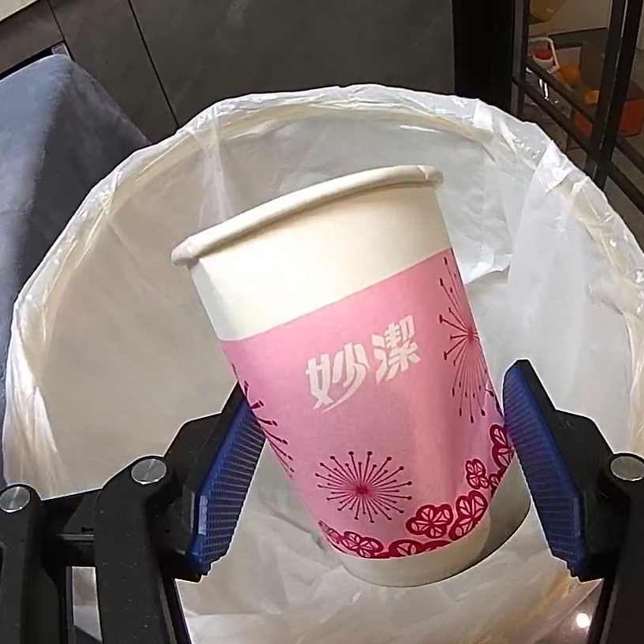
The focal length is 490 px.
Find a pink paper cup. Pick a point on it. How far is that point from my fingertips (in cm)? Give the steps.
Where the fingertips would meet: at (392, 388), depth ≈ 12.9 cm
Pink paper cup: at (335, 301), depth ≈ 8.0 cm
Forward = object depth − fingertip depth = 8.0 − 12.9 = -4.9 cm
Right of the fingertips ≈ -1.0 cm
Down from the fingertips ≈ -2.9 cm
Total distance = √(forward² + right² + down²) = √((-4.9)² + (-1.0)² + (-2.9)²) = 5.8 cm
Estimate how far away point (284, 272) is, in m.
0.079
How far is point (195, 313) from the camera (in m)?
0.258
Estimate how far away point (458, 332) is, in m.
0.093
